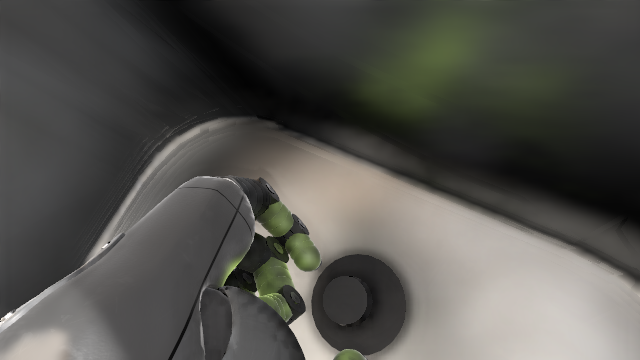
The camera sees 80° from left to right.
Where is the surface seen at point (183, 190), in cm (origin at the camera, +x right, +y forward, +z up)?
(-4.5, 12.5, -0.3)

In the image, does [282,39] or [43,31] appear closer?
[282,39]

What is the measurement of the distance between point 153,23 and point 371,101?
0.14 m

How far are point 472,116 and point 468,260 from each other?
109 mm

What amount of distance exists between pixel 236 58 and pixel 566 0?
0.17 meters

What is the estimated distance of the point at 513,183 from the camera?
0.17 m

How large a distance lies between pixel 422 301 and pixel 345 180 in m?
0.09

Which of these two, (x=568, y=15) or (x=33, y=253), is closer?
(x=568, y=15)

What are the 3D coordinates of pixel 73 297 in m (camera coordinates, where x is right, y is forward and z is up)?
(-0.049, 0.075, -0.023)

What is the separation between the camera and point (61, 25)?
0.21 m

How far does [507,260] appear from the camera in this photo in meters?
0.21

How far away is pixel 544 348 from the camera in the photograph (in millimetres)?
191

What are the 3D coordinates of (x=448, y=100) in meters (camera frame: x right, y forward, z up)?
(0.046, 0.135, 0.028)

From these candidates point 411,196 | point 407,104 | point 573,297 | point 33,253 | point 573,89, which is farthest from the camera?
point 33,253

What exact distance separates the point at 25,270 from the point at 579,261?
354mm

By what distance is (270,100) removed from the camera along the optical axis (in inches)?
9.75

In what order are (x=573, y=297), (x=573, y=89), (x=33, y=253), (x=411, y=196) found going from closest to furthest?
(x=573, y=89), (x=573, y=297), (x=411, y=196), (x=33, y=253)

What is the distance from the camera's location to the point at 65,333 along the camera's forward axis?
0.219 ft

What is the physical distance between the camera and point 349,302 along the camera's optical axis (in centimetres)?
19.4

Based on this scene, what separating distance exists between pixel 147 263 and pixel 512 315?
0.617 ft

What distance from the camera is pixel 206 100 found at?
0.29m

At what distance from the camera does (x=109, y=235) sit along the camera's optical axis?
1.022 ft

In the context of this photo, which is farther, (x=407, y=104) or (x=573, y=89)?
(x=407, y=104)
